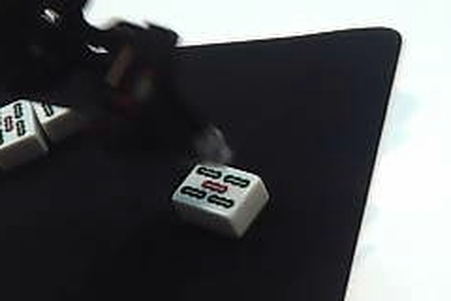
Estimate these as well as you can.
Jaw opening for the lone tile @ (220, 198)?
About 5 cm.
